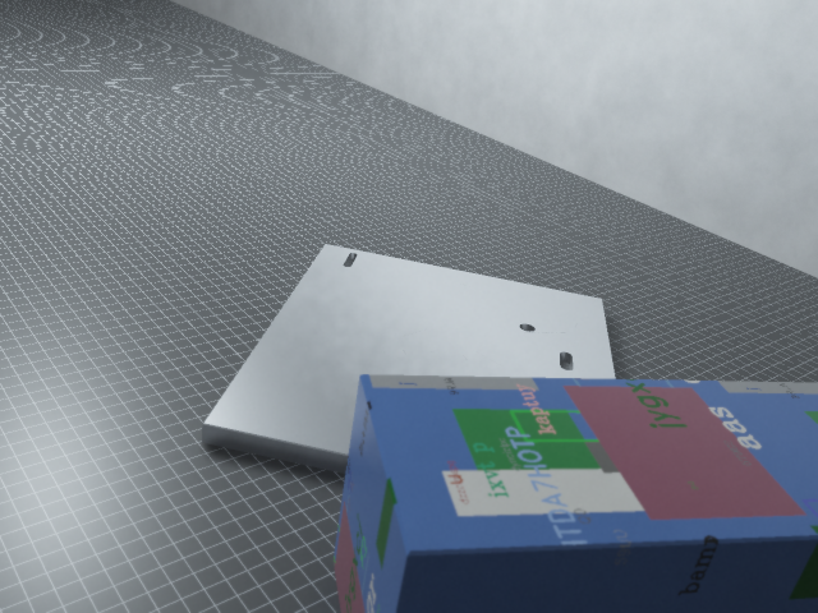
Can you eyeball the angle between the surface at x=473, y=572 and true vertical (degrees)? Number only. 0
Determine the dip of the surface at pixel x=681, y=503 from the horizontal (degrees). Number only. 0
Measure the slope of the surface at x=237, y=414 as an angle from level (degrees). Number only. 0
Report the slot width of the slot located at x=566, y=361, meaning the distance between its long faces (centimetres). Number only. 0.7
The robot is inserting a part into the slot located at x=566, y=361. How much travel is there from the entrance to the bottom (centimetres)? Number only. 0.6
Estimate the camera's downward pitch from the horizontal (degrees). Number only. 27
